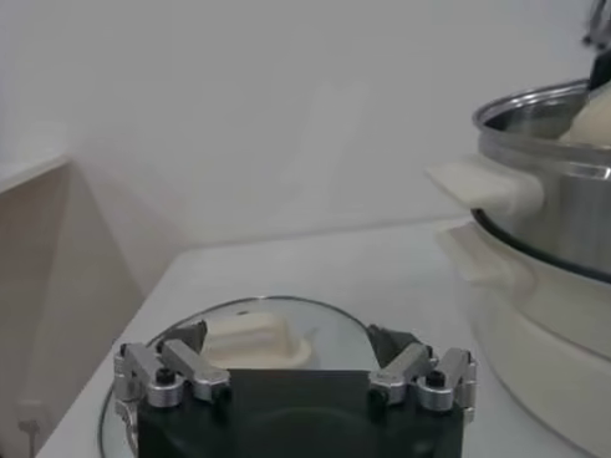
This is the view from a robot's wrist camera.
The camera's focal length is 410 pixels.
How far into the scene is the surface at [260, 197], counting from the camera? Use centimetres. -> 68.9 centimetres
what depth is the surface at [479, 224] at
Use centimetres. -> 32.0 centimetres
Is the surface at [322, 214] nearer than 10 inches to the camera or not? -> no
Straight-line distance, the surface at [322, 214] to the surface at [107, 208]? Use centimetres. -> 38.8 centimetres
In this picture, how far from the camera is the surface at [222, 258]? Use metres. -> 0.670 metres
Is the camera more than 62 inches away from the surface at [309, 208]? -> no
